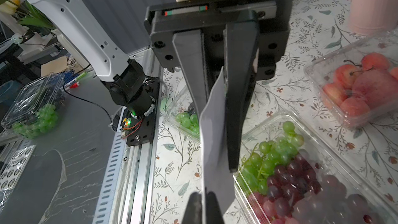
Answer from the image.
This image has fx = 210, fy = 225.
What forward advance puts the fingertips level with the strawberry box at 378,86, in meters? The strawberry box at 378,86: 0.227 m.
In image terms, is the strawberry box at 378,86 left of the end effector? No.
